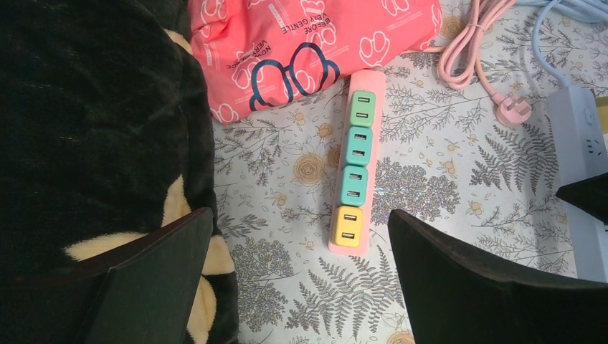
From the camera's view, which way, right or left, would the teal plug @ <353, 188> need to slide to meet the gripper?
left
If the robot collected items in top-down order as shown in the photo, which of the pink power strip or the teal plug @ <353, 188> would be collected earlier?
the pink power strip
